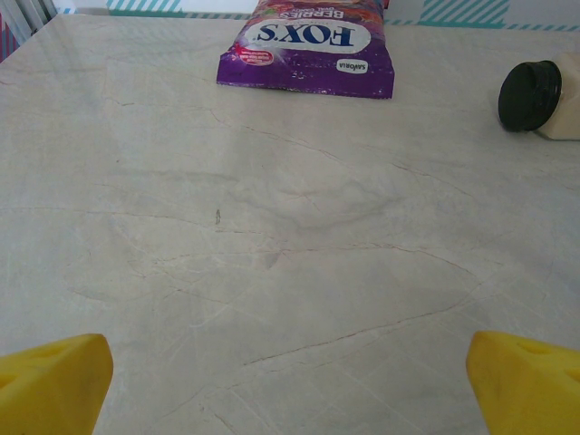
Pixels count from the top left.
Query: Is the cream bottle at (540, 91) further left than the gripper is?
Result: no
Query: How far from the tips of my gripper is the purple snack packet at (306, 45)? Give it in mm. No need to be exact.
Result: 251 mm
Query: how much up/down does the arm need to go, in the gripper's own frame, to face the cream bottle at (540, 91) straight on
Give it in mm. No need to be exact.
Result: up by 48 mm
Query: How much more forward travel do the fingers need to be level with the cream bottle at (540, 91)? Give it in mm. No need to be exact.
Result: 164 mm
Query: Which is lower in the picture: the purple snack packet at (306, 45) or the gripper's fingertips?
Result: the gripper's fingertips
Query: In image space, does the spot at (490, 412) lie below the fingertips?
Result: yes
